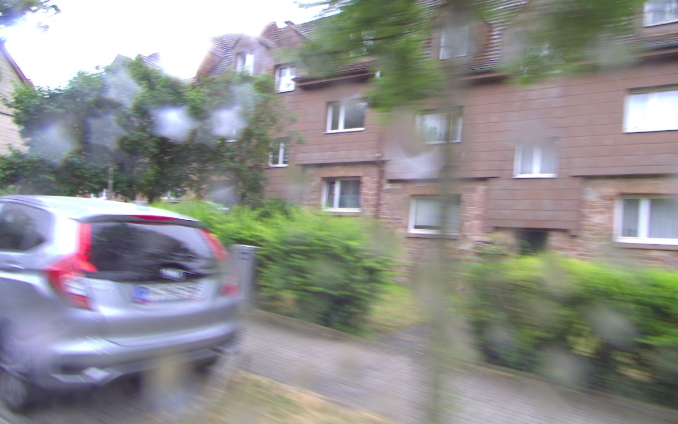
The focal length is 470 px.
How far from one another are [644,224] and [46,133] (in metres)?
15.2

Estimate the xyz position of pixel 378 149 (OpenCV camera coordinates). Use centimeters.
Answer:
(134, -197, 1548)

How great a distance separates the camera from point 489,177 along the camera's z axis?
43.7 feet

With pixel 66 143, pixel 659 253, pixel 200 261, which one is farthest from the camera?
pixel 66 143

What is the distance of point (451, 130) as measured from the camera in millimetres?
2525

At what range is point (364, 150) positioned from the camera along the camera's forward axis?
52.4ft

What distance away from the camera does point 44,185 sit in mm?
12288

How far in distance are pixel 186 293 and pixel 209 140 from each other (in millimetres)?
10225

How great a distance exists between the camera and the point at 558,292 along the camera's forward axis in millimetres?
4963

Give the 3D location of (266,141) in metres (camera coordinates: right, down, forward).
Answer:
(-1.95, -1.83, 13.20)

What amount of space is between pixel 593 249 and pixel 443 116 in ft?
36.2

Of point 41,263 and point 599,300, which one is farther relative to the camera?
point 599,300

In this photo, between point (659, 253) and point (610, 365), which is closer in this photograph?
point (610, 365)

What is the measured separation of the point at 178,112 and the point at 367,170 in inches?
238

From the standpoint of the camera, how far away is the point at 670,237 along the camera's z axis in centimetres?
1106

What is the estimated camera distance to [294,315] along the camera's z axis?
7.60 metres

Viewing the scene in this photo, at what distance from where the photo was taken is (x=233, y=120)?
1203 cm

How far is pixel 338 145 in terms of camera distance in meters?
16.6

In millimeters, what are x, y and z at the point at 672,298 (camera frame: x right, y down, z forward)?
(3299, 818, 4322)

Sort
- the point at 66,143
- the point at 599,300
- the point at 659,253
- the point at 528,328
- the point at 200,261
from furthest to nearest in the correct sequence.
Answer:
the point at 66,143
the point at 659,253
the point at 528,328
the point at 599,300
the point at 200,261

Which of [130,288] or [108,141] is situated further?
[108,141]

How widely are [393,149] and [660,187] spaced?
763 centimetres

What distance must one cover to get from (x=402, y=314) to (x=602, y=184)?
700 cm
